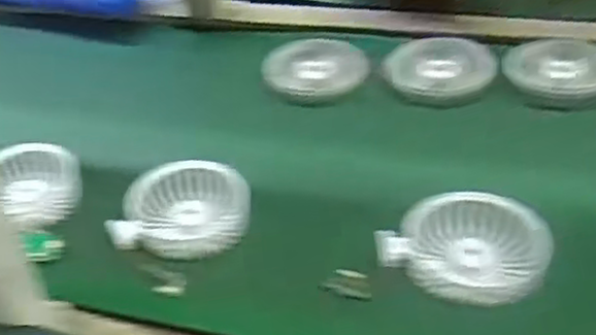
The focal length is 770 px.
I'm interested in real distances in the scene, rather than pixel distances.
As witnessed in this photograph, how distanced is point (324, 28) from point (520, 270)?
379 mm

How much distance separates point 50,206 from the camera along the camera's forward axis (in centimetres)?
62.4

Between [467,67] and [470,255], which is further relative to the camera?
[467,67]

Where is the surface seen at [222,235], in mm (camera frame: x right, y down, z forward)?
(-60, 53, 589)

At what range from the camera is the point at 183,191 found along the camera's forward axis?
0.628m

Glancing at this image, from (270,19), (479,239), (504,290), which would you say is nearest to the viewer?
(504,290)

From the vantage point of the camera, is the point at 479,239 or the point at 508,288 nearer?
the point at 508,288

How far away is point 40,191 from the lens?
633 millimetres

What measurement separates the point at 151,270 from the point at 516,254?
263 mm

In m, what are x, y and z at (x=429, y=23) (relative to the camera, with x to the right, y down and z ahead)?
(0.123, -0.139, 0.787)

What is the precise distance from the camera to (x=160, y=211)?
2.008ft

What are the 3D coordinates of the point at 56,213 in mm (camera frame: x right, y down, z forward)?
(-202, 38, 619)

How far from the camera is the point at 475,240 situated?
57.5 cm

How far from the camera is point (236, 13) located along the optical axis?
845 mm

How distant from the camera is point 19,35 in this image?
2.778ft

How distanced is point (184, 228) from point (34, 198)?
0.465 ft

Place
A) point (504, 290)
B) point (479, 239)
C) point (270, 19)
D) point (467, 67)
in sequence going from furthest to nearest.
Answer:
1. point (270, 19)
2. point (467, 67)
3. point (479, 239)
4. point (504, 290)

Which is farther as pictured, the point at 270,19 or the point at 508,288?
the point at 270,19

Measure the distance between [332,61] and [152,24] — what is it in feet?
0.738

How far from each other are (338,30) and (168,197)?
0.300 m

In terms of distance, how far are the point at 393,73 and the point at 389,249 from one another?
0.856 ft

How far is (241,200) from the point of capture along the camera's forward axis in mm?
600

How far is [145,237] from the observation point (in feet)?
1.922
